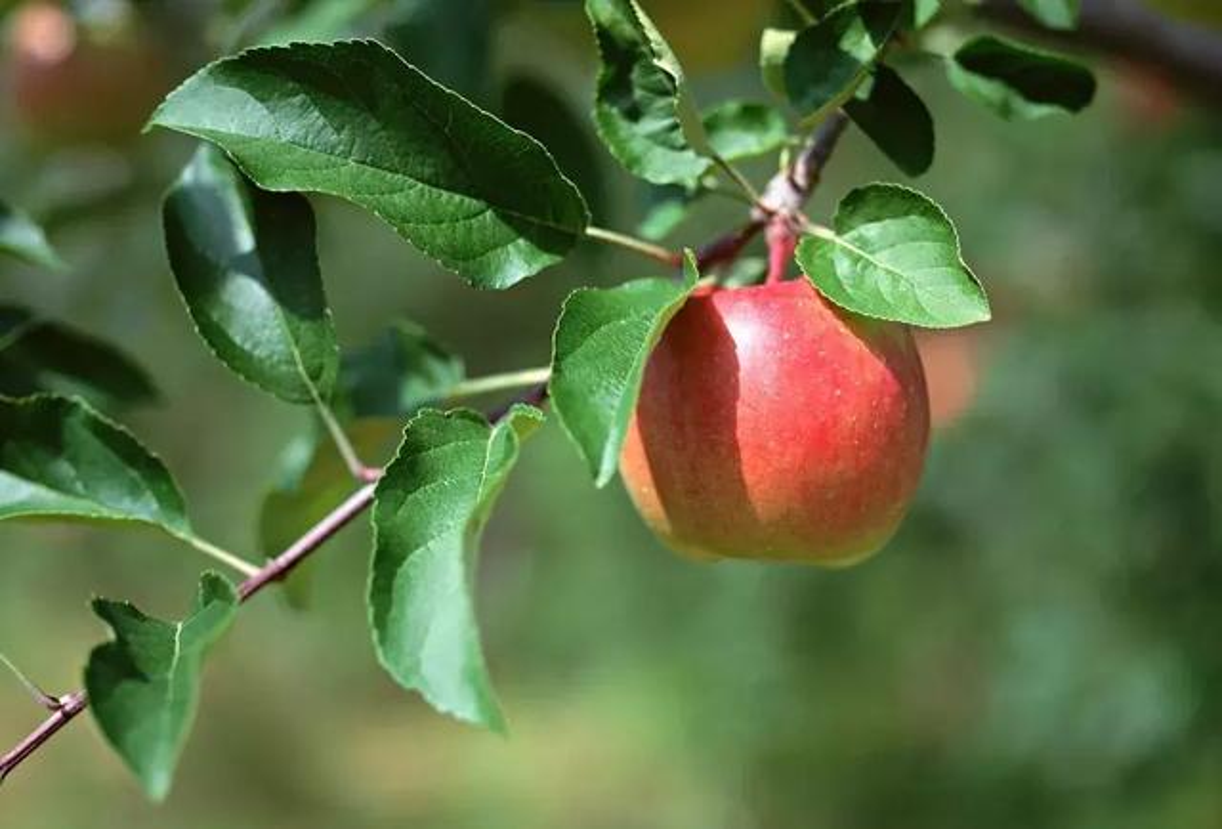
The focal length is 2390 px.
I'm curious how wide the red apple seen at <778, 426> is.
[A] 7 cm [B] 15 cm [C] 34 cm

A

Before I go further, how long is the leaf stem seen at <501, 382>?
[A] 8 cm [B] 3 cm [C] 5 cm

B

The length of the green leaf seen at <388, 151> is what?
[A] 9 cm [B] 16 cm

A

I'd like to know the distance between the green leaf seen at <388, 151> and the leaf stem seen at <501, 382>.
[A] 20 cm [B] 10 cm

B

